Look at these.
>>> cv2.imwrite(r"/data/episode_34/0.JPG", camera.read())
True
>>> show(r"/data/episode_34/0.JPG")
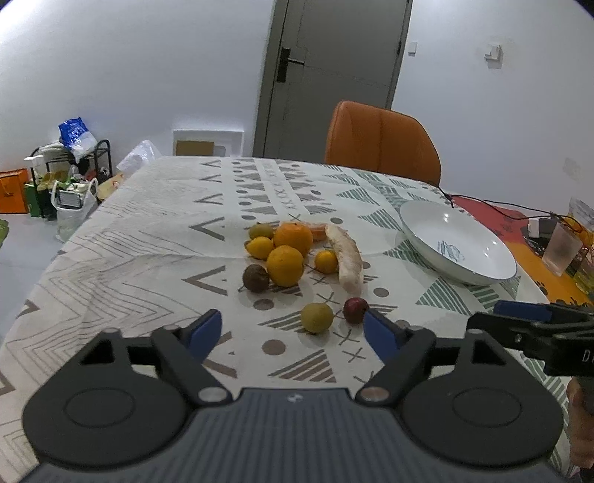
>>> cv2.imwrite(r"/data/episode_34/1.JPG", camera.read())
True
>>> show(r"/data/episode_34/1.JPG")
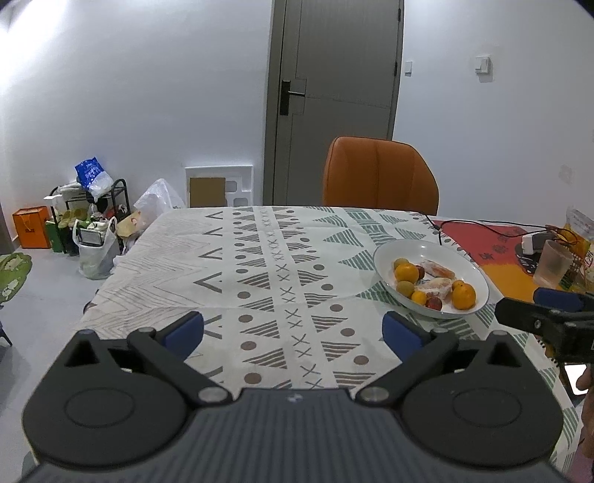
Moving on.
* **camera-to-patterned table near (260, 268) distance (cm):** 42.8
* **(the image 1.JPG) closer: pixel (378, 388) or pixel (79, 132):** pixel (378, 388)
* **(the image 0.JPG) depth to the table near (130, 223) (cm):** 29.8
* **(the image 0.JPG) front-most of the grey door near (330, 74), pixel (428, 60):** pixel (428, 60)
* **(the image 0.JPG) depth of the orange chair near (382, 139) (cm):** 86.5
